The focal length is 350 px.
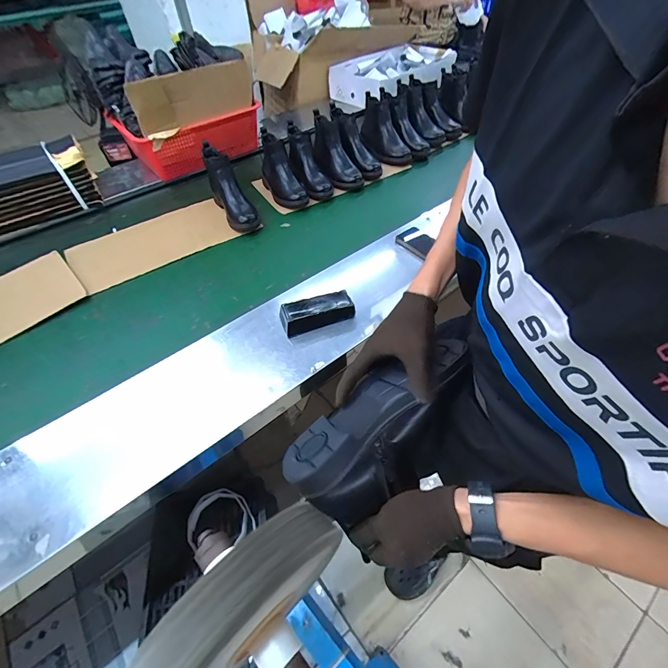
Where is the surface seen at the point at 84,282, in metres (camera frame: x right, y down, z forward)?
(-0.716, -0.148, 0.991)

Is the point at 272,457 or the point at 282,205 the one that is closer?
the point at 282,205

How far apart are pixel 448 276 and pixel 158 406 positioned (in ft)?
1.827

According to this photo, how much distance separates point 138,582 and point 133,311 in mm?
867

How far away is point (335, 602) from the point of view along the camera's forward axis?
103.4 centimetres

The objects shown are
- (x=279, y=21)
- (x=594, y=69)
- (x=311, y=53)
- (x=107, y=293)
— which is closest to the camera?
(x=594, y=69)

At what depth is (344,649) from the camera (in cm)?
69.8

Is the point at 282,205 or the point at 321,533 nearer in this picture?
the point at 321,533

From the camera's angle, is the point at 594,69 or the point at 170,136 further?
the point at 170,136

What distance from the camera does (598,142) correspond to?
170mm

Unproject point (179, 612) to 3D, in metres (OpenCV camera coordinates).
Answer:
(-0.139, 0.249, 0.309)

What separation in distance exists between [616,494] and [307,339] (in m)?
0.573

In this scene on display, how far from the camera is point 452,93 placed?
132.1 centimetres

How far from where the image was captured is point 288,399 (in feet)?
2.175

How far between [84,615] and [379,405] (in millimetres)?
1242

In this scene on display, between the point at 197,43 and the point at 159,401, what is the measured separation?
104.4cm

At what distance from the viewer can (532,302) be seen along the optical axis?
23.3cm

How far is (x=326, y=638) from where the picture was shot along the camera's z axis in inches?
27.81

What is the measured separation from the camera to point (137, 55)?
3.289ft

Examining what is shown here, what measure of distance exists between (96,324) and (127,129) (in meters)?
0.642

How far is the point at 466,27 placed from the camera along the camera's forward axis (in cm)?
167.2

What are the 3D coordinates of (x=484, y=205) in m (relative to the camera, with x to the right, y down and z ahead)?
(0.125, -0.106, 0.287)

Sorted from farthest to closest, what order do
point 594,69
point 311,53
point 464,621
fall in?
point 311,53 > point 464,621 > point 594,69
